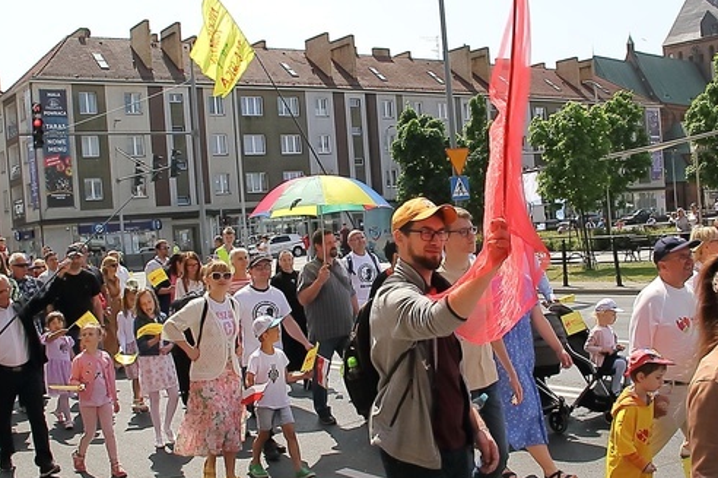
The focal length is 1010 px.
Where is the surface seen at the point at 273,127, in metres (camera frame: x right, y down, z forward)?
(-5.71, -7.42, 67.84)

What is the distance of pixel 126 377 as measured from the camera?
15047 mm

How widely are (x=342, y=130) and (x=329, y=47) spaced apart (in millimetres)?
6249

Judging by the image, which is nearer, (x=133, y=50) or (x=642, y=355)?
(x=642, y=355)

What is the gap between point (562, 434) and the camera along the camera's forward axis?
28.9 feet

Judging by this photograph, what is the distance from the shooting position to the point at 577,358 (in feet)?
30.9

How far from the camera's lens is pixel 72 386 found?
28.6ft

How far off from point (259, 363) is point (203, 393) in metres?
0.53

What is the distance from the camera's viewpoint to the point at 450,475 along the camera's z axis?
402 cm

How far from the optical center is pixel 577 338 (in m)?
9.68

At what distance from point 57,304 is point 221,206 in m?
56.1

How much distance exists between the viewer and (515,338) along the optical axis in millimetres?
6937

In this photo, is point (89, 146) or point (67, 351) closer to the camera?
point (67, 351)

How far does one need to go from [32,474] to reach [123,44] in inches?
2405

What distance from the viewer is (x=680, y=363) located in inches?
227

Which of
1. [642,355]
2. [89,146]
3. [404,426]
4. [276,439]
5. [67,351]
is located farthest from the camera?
[89,146]

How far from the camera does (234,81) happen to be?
53.9 feet

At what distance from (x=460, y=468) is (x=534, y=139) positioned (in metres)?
33.5

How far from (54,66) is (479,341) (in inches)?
2450

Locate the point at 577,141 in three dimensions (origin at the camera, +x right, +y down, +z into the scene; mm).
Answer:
(7464, -3342, 34386)

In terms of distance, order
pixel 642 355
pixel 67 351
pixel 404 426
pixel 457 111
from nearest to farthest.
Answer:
pixel 404 426 → pixel 642 355 → pixel 67 351 → pixel 457 111

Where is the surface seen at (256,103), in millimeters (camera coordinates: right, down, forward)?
(-6803, -8976, 67099)
